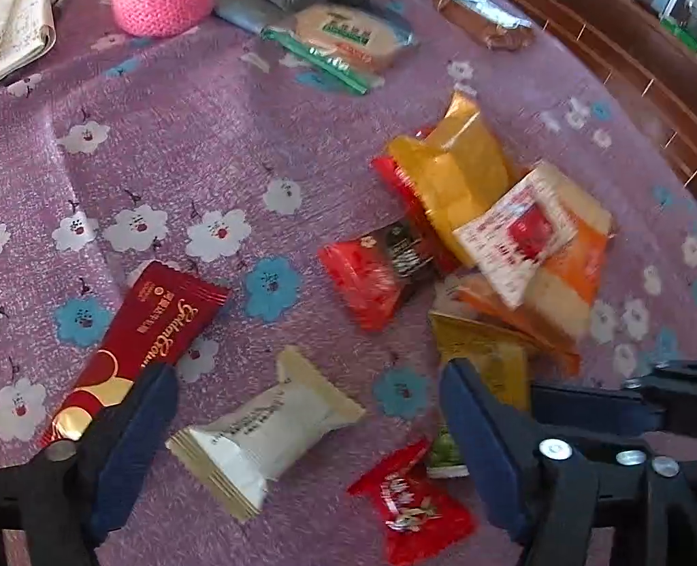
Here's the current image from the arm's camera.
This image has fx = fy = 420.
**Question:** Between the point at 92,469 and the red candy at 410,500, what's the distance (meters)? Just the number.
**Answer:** 0.096

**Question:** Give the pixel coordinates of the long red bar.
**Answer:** 151,338

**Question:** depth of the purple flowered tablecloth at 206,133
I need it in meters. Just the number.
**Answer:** 0.191

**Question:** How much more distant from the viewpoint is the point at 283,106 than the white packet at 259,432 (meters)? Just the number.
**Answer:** 0.093

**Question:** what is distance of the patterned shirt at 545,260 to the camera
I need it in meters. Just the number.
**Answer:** No patterned shirt in view

